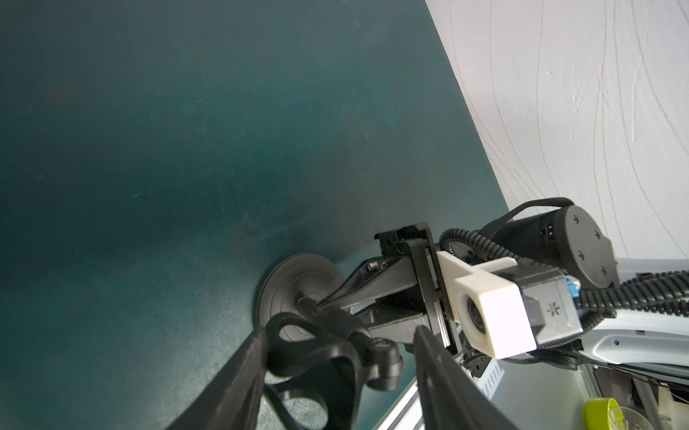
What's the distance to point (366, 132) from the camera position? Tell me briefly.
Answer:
It's 394 mm away.
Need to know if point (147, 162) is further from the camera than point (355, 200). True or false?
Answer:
false
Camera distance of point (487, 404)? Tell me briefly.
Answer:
The camera is 61 mm from point (487, 404).
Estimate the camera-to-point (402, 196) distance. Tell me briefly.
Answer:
Close to 407 mm.
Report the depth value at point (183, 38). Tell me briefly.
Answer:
Around 269 mm.
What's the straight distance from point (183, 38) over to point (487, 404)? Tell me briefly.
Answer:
Somewhere around 375 mm.
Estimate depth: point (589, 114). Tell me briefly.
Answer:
Looks like 490 mm.
